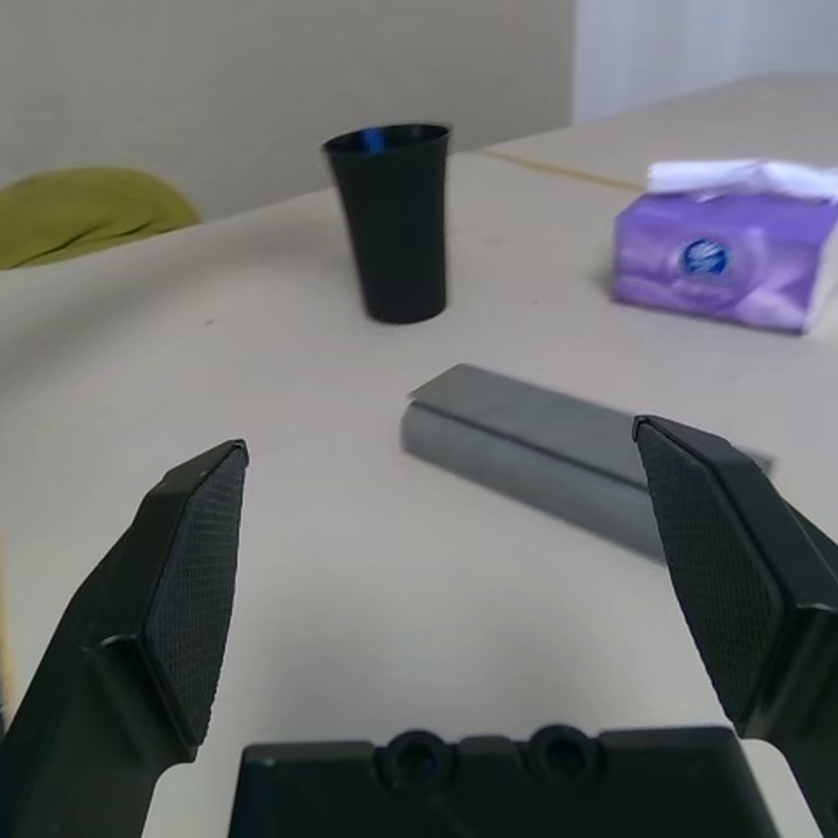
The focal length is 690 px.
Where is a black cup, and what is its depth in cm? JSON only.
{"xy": [388, 166], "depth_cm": 38.6}
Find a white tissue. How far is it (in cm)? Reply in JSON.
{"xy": [671, 175], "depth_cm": 40.7}
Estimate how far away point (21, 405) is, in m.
0.42
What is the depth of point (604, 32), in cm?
137.7
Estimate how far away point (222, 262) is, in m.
0.59
